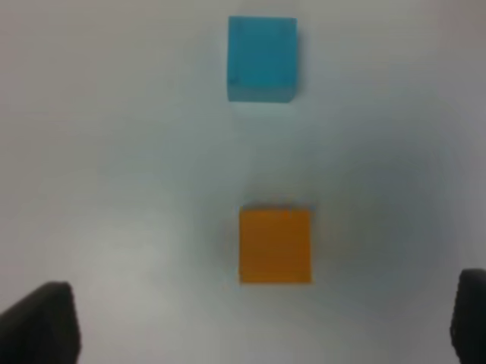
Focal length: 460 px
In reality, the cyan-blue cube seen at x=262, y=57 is 39 mm wide.
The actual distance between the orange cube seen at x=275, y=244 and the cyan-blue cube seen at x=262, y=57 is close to 103 mm.
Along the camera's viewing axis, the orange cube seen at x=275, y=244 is 251 mm out.
